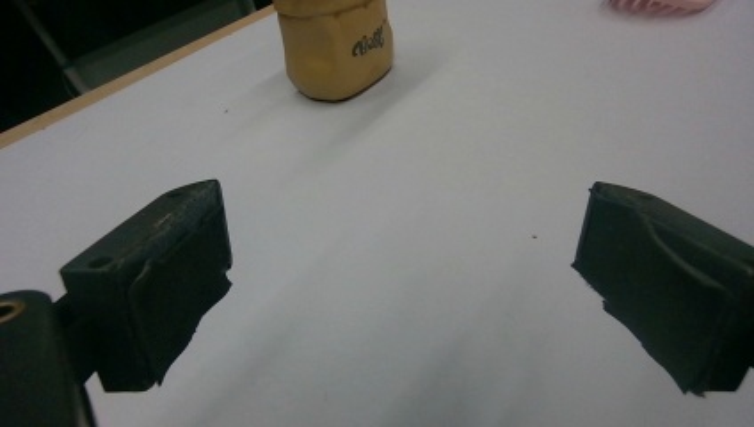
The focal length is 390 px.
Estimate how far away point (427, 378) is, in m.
0.137
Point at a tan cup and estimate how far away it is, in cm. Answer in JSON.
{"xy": [335, 45], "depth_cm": 25.4}
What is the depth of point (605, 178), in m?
0.192
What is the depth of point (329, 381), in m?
0.141
